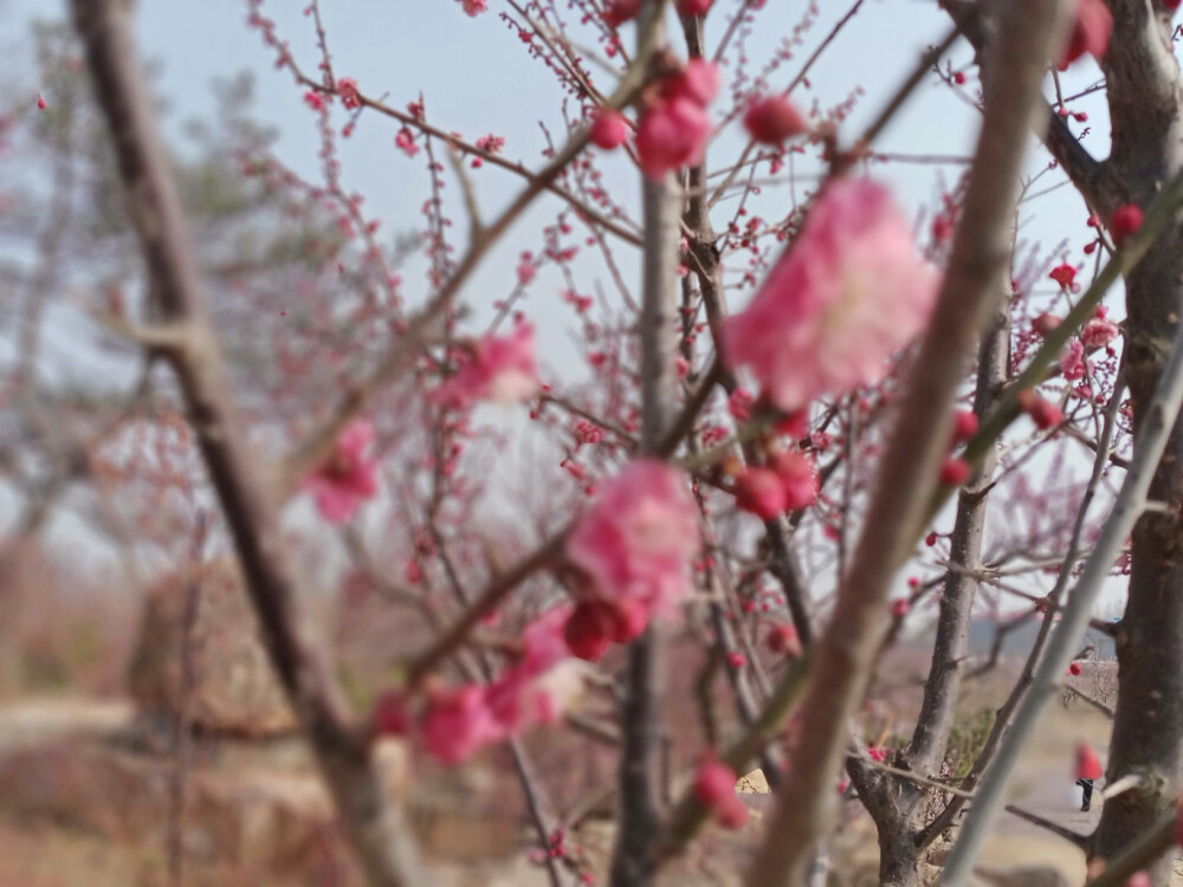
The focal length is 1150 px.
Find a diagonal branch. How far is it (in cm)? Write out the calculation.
Location: (1049, 826)
Endpoints: (1007, 805), (1087, 845)
Apparent size = √((1087 - 1007)² + (845 - 805)²) = 89 px
Real size ≈ 23.1 cm
Distance = focal length · real size / apparent size = 1150 · 23.1 / 89 = 298.5 cm
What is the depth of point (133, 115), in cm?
162.5
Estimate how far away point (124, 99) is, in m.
1.62
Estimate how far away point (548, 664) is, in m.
1.79
